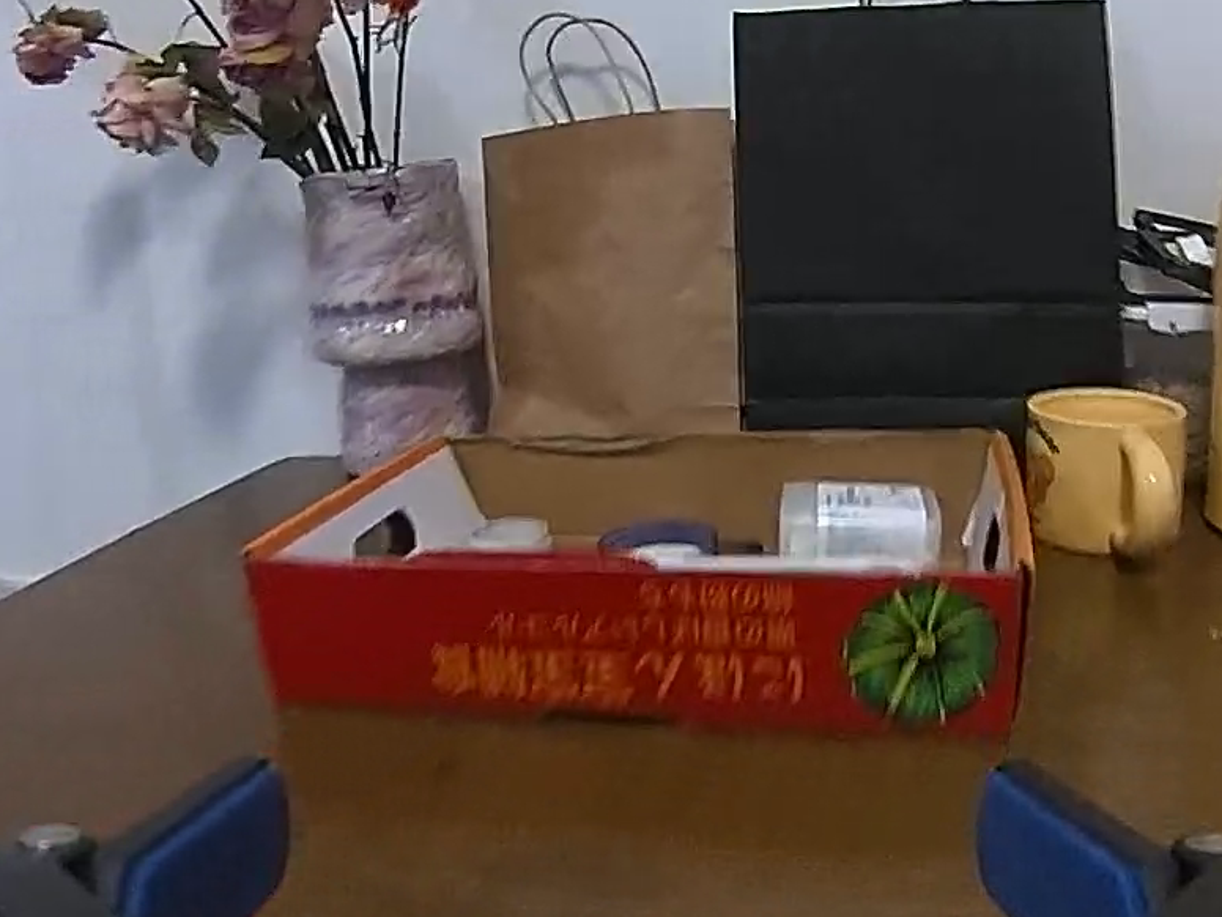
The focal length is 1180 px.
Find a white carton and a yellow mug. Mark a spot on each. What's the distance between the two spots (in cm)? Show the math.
White carton: at (859, 520), depth ≈ 58.4 cm
Yellow mug: at (1107, 473), depth ≈ 60.4 cm
Gap across the image ≈ 14.6 cm
Depth gap = 60.4 - 58.4 = 2.0 cm
Total distance = sqrt(gap across the image^2 + depth gap^2) = sqrt(14.6^2 + 2.0^2) = 14.7 cm
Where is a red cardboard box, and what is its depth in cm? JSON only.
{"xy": [643, 646], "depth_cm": 45.1}
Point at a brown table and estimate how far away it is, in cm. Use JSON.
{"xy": [635, 875], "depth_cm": 36.7}
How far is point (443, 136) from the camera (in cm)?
91.6
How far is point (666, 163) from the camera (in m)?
0.814
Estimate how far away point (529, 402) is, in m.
0.893
